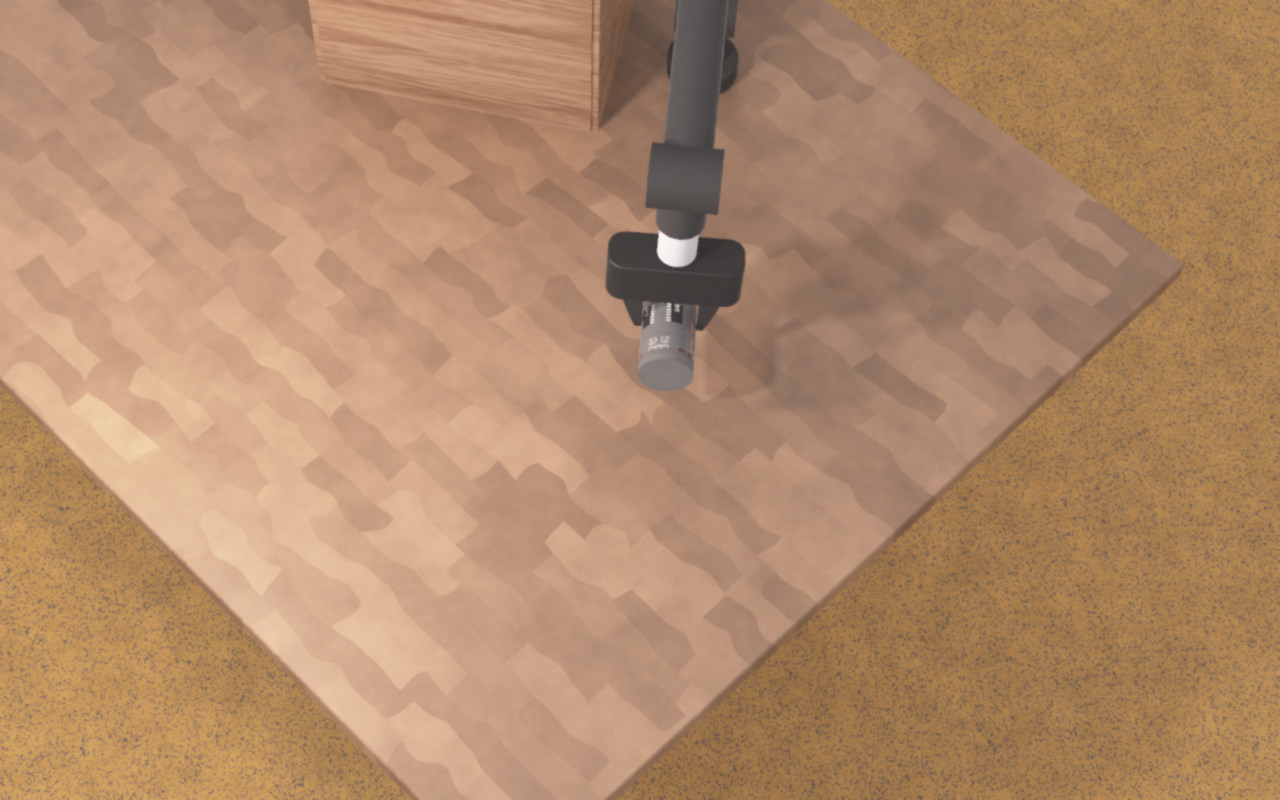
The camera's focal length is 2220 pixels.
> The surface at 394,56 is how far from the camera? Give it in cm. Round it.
approximately 280 centimeters
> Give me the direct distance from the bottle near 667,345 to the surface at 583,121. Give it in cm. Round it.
approximately 46 centimeters
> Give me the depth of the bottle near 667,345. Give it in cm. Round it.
approximately 249 centimeters
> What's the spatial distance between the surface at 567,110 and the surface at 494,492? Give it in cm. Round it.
approximately 55 centimeters
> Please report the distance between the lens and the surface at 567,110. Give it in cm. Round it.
approximately 282 centimeters
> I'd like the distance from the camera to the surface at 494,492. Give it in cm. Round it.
approximately 256 centimeters
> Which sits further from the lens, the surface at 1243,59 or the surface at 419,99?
the surface at 1243,59
